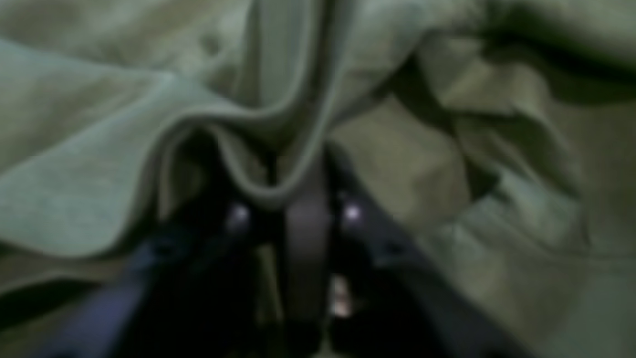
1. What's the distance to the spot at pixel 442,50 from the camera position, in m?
0.133 m
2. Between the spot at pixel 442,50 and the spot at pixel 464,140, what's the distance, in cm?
2.5 cm
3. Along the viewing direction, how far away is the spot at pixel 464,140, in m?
0.138 m
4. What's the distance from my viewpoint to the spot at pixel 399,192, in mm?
135 mm
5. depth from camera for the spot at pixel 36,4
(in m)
0.134 m
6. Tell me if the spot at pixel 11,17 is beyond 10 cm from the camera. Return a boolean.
true
